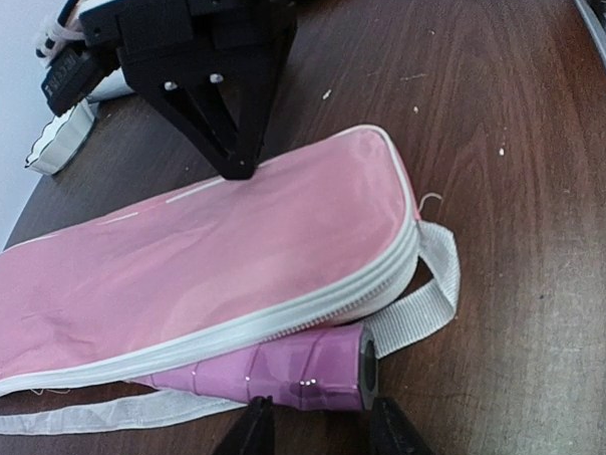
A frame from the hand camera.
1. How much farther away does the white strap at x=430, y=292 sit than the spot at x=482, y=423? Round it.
Just about 0.03 m.
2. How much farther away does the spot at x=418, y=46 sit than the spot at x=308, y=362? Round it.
Just about 0.10 m.
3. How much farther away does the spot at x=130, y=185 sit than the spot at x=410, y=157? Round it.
Just about 0.11 m.
